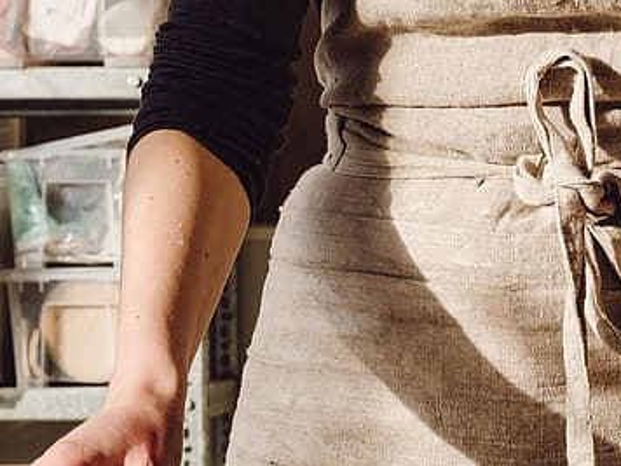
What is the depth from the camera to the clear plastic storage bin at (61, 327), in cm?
265.2
